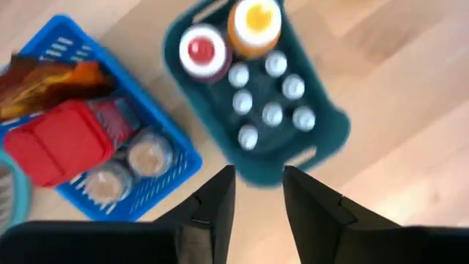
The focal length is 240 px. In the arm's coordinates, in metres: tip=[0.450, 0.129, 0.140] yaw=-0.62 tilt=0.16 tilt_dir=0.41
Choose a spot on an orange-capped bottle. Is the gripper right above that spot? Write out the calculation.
Orange-capped bottle: pixel (255, 17)
Going straight down, the gripper lands at: (238, 129)
Gap right in the picture ≈ 0.003 m
Gap up in the picture ≈ 0.076 m
Picture right, in the arm's axes = (cos(yaw), sin(yaw)) = (cos(-0.62), sin(-0.62)) = (0.814, -0.581)
Picture up, in the arm's axes = (-sin(yaw), cos(yaw)) = (0.581, 0.814)
Move = gap right × picture right + gap up × picture up = 0.003 × (0.814, -0.581) + 0.076 × (0.581, 0.814) = (0.047, 0.060) m
New position = tip + move = (0.450, 0.129) + (0.047, 0.060) = (0.497, 0.189) m
Distance to move = √(0.047² + 0.060²) = 0.076 m
Lined up (within 0.02 m)? 0.076 ≥ 0.02, so no
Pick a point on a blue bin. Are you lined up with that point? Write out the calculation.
Blue bin: pixel (168, 180)
Going straight down, the gripper lands at: (238, 129)
Gap right in the picture ≈ -0.062 m
Gap up in the picture ≈ -0.041 m
Picture right, in the arm's axes = (cos(yaw), sin(yaw)) = (cos(-0.62), sin(-0.62)) = (0.814, -0.581)
Picture up, in the arm's axes = (-sin(yaw), cos(yaw)) = (0.581, 0.814)
Move = gap right × picture right + gap up × picture up = -0.062 × (0.814, -0.581) + (-0.041) × (0.581, 0.814) = (-0.074, 0.003) m
New position = tip + move = (0.450, 0.129) + (-0.074, 0.003) = (0.376, 0.132) m
Distance to move = √((-0.074)² + 0.003²) = 0.074 m
Lined up (within 0.02 m)? 0.074 ≥ 0.02, so no
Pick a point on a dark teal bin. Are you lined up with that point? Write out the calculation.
Dark teal bin: pixel (322, 143)
Going straight down, the gripper lands at: (238, 129)
Gap right in the picture ≈ 0.073 m
Gap up in the picture ≈ -0.011 m
Picture right, in the arm's axes = (cos(yaw), sin(yaw)) = (cos(-0.62), sin(-0.62)) = (0.814, -0.581)
Picture up, in the arm's axes = (-sin(yaw), cos(yaw)) = (0.581, 0.814)
Move = gap right × picture right + gap up × picture up = 0.073 × (0.814, -0.581) + (-0.011) × (0.581, 0.814) = (0.053, -0.051) m
New position = tip + move = (0.450, 0.129) + (0.053, -0.051) = (0.503, 0.078) m
Distance to move = √(0.053² + (-0.051)²) = 0.074 m
Lined up (within 0.02 m)? 0.074 ≥ 0.02, so no
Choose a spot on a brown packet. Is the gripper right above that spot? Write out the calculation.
Brown packet: pixel (50, 77)
Going straight down, the gripper lands at: (238, 129)
Gap right in the picture ≈ -0.118 m
Gap up in the picture ≈ 0.046 m
Picture right, in the arm's axes = (cos(yaw), sin(yaw)) = (cos(-0.62), sin(-0.62)) = (0.814, -0.581)
Picture up, in the arm's axes = (-sin(yaw), cos(yaw)) = (0.581, 0.814)
Move = gap right × picture right + gap up × picture up = -0.118 × (0.814, -0.581) + 0.046 × (0.581, 0.814) = (-0.069, 0.106) m
New position = tip + move = (0.450, 0.129) + (-0.069, 0.106) = (0.381, 0.235) m
Distance to move = √((-0.069)² + 0.106²) = 0.126 m
Lined up (within 0.02 m)? 0.126 ≥ 0.02, so no
